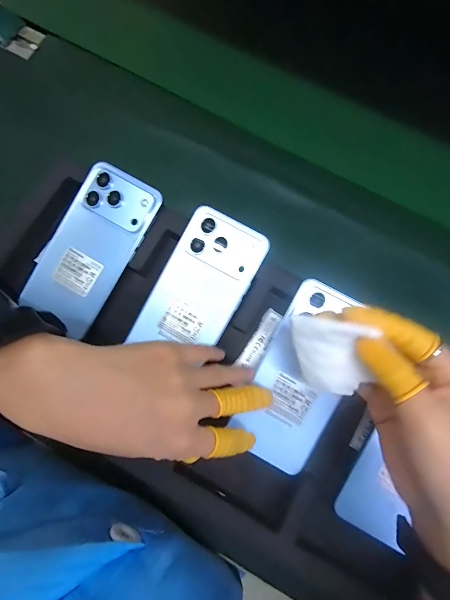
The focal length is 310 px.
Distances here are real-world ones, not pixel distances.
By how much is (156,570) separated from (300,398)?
158 millimetres

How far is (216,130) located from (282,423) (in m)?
0.316

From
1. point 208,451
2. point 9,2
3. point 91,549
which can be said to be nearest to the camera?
point 91,549

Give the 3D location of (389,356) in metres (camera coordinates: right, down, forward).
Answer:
(0.094, 0.032, 0.175)

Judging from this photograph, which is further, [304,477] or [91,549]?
[304,477]

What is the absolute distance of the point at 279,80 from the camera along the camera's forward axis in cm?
43.1

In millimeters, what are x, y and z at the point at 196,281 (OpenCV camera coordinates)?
(-27, -17, 282)

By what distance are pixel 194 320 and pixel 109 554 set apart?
17.0 cm

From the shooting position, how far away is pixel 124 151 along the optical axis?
37.4 centimetres

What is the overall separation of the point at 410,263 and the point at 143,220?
0.272 metres

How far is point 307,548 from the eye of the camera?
252mm

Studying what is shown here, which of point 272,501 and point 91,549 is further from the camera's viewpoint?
point 272,501

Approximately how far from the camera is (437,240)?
0.328 meters

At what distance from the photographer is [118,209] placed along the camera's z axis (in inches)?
11.45

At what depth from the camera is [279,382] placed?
27.3 centimetres

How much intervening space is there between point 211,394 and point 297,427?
108mm

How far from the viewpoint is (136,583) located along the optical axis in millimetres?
175

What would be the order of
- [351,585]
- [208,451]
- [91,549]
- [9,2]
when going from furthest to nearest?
[9,2], [351,585], [208,451], [91,549]

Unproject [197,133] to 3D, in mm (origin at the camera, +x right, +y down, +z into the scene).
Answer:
(-32, -190, 350)

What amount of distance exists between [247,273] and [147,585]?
8.93 inches

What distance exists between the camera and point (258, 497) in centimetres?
26.4

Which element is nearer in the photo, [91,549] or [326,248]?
[91,549]

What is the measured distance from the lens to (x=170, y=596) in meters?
0.187
